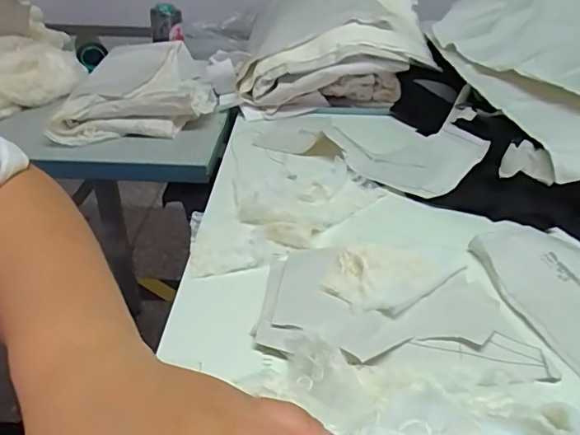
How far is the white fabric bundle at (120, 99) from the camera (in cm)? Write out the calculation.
Opposite edges: (48, 120), (216, 105)
Real size ≈ 24.7 cm
Size in the image = √((216 − 48)² + (120 − 105)²) = 169 px
Focal length ≈ 500 px
Depth = focal length × real size ÷ size in the image = 500 × 24.7 ÷ 169 = 73.1 cm
